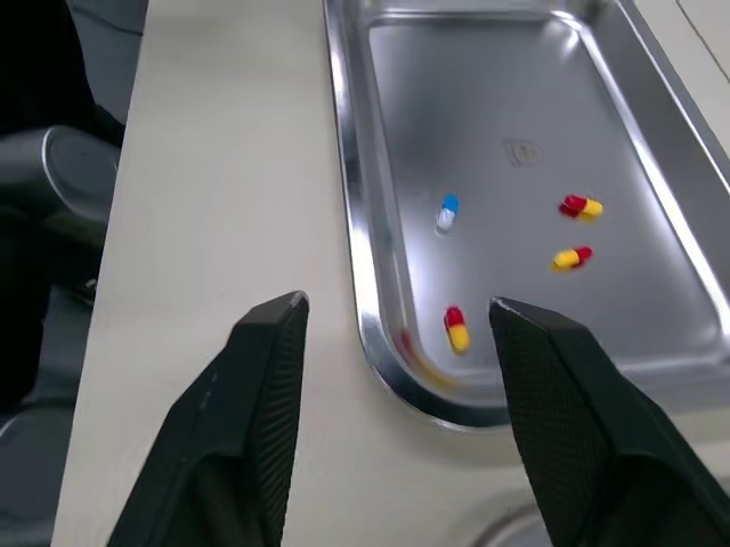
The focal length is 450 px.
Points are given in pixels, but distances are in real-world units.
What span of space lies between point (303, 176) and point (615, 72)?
22.1cm

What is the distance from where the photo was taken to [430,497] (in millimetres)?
181

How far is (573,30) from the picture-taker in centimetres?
31.8

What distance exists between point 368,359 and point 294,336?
92 millimetres

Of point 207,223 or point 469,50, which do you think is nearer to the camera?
point 207,223

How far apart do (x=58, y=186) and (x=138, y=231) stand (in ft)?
0.595

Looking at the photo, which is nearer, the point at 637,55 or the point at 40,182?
the point at 637,55

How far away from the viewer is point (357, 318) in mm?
188

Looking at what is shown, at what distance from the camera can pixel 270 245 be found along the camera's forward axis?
0.233 metres

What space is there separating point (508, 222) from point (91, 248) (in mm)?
366

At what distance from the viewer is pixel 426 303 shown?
0.720 feet

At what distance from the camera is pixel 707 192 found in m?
0.235

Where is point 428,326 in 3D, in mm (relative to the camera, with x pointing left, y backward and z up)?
(-30, -214, -24)

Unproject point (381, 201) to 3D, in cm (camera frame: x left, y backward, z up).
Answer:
(-0.9, -24.3, 4.2)

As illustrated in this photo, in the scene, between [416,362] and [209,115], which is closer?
[416,362]

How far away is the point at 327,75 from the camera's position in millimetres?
290

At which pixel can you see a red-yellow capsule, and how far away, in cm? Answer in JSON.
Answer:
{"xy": [456, 328], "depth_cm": 21.1}

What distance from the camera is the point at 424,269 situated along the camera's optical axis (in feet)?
0.748
